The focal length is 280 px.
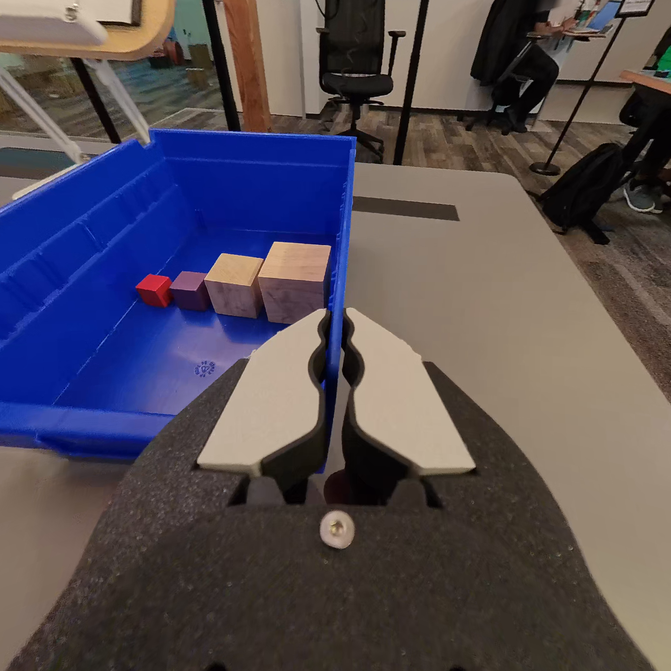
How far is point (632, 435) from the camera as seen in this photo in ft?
0.634

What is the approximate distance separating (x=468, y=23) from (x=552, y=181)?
86.35 inches

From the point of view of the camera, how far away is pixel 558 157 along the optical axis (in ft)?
8.928

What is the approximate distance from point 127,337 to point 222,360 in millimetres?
85

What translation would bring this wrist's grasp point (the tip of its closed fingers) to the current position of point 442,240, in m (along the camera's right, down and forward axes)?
(0.133, -0.108, 0.209)

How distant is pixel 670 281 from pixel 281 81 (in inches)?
153.57

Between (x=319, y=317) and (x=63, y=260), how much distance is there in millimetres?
206

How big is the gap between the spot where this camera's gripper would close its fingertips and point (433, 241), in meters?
0.263

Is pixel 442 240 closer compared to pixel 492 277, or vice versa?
pixel 492 277

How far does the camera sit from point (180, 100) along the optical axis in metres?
3.827

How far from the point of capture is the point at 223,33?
3003mm

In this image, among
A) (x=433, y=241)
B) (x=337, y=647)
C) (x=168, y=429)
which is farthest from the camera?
(x=433, y=241)

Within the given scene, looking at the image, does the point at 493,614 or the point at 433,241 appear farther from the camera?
the point at 433,241

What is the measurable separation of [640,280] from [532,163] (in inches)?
67.75

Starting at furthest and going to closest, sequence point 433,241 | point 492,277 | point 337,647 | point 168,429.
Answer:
1. point 433,241
2. point 492,277
3. point 168,429
4. point 337,647

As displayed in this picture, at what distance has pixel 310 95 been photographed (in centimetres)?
321.2

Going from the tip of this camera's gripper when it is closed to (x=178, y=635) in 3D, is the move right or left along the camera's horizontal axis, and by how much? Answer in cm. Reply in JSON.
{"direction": "left", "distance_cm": 2.2}

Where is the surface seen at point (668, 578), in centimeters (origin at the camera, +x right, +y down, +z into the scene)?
(17.1, 12.5, 14.4)

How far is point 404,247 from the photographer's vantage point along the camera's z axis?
0.340 meters

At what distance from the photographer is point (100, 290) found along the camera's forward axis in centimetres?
22.3

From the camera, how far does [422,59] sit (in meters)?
3.238

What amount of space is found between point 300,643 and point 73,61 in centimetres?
218.9

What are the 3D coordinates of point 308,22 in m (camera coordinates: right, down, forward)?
(-0.264, -3.092, 2.778)

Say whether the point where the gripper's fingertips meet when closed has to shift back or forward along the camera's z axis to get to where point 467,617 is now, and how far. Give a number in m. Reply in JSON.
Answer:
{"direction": "back", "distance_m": 0.103}

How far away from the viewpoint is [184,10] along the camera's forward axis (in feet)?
12.834

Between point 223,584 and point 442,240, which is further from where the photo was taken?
point 442,240

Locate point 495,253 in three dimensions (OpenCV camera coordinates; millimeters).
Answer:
(190, -97, 335)
